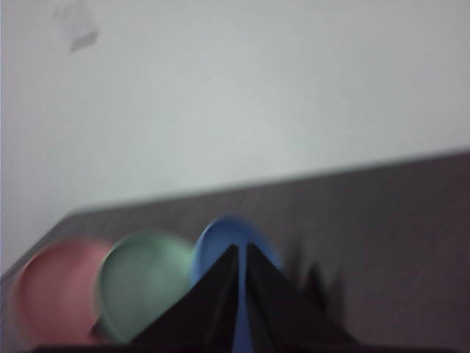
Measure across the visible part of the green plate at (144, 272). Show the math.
True size: about 16.9 cm
Edges: (100, 311), (183, 241)
Size in the image = sqrt((183 - 100)^2 + (311 - 241)^2) = 109 px
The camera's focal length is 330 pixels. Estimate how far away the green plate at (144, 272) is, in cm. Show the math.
Distance from the camera = focal length * true size / size in the image = 330 * 16.9 / 109 = 51.2 cm
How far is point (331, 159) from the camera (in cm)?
80.2
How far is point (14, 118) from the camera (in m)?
1.011
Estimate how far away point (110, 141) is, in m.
0.954
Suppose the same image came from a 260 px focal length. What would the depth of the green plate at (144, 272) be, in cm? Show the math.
Distance from the camera = focal length * true size / size in the image = 260 * 16.9 / 109 = 40.3 cm
